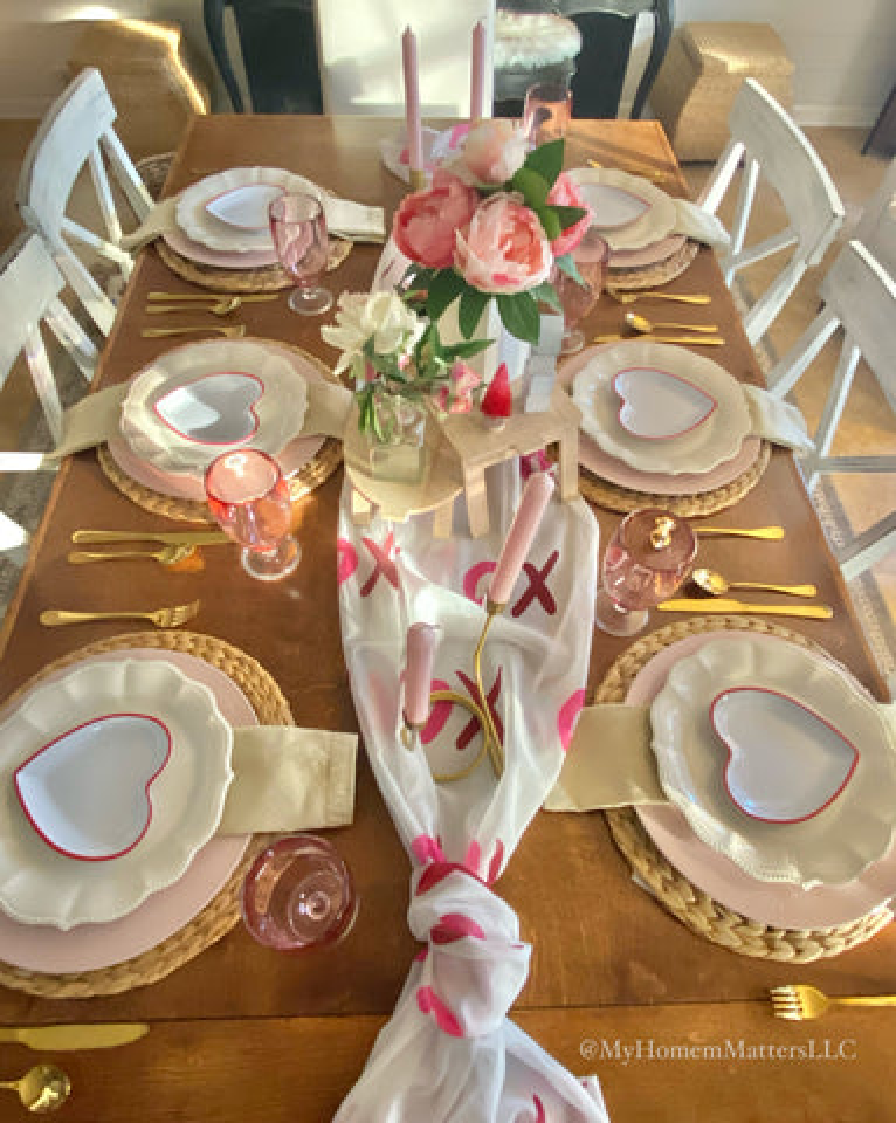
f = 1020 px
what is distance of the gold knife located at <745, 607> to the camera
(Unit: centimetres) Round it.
138 centimetres or so.

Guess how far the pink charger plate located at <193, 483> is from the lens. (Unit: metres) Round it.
Looks like 1.48 metres.

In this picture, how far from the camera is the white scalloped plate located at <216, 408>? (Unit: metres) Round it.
1.56 metres, roughly.

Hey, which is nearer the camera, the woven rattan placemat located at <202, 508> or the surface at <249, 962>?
It's the surface at <249, 962>.

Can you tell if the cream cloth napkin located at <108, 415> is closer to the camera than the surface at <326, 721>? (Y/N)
N

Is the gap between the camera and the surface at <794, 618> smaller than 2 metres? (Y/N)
Y

